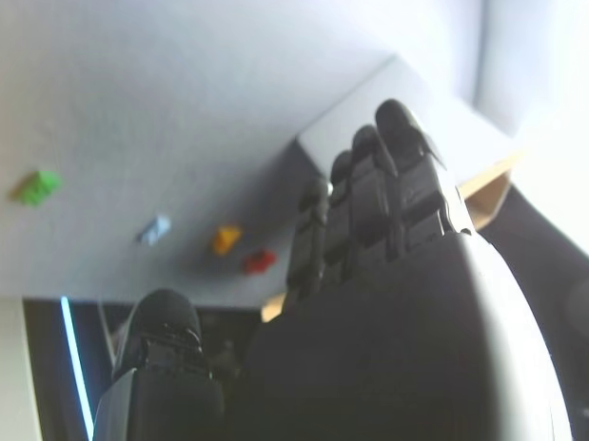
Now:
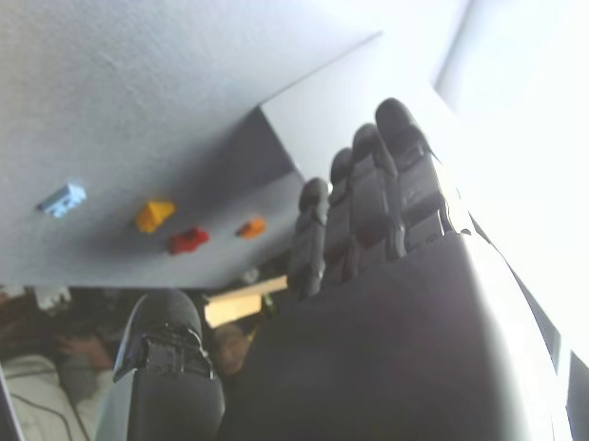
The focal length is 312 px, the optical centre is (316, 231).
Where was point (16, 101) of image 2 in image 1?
[115, 157]
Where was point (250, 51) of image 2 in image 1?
[280, 93]
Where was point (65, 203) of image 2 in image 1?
[155, 232]
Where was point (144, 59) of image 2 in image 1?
[198, 114]
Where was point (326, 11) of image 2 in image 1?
[340, 48]
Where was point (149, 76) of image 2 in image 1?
[204, 126]
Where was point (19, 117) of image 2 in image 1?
[118, 168]
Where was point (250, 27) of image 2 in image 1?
[276, 74]
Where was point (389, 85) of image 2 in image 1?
[411, 98]
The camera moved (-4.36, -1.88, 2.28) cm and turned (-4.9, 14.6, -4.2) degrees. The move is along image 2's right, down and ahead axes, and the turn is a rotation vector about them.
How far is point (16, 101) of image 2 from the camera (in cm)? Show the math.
Match in image 1: (115, 157)
Lens distortion: too large to triangulate
Depth by eye ≈ 18.3 cm
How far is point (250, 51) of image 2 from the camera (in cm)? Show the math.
Match in image 1: (280, 93)
Lens distortion: small
Without the rotation = (280, 93) rotated by (4.9, -14.6, 4.2) degrees = (204, 44)
Shift in x = 204 - 250 = -46 px
Pixels from centre = 204 - 316 = -112 px
Depth = (focal length × move right - pixels from centre × move ahead) / shift = (312 × (-4.36) - (-112) × 2.28) / (-46) = (-1360.32 - (-255.36)) / (-46) = -1104.96 / (-46) = 24.0 cm
